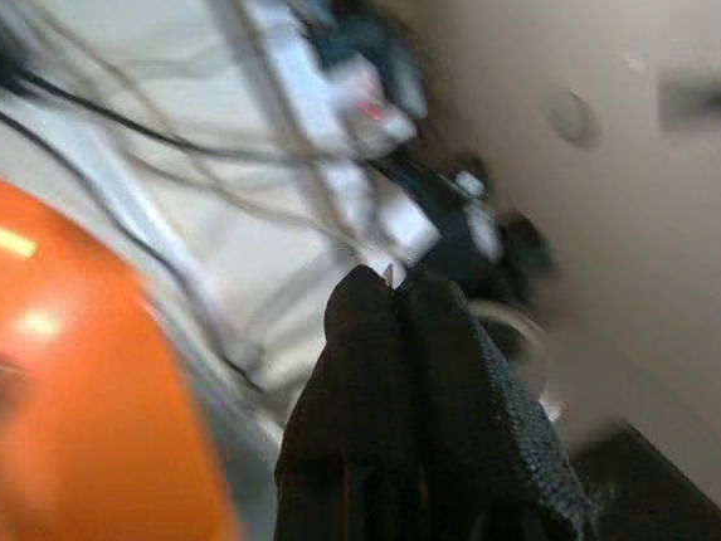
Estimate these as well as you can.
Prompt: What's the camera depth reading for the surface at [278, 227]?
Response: 55.6 cm.

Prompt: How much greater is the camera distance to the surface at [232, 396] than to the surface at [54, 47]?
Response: 16.8 cm.

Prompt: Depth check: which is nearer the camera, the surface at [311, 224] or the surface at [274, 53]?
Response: The surface at [274, 53].

